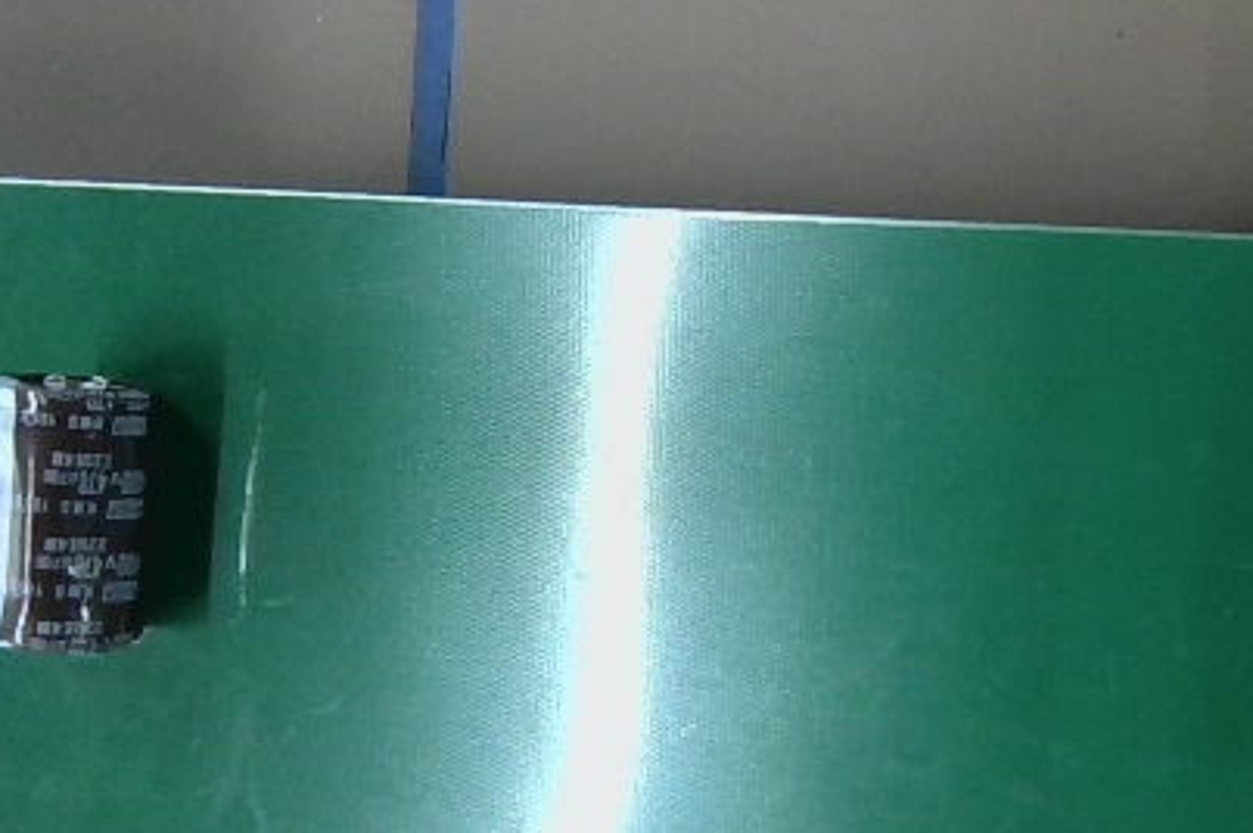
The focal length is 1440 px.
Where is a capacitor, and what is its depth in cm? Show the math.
Location: (60, 551)
Edge pixels: (56, 652), (69, 379)
Size in pixels = sqrt((69 - 56)^2 + (652 - 379)^2) = 273 px
Physical size ≈ 5.3 cm
Distance = focal length * physical size / size in pixels = 1440 * 5.3 / 273 = 28.0 cm
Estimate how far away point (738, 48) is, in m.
0.319
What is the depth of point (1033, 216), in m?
0.303
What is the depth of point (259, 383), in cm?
28.3
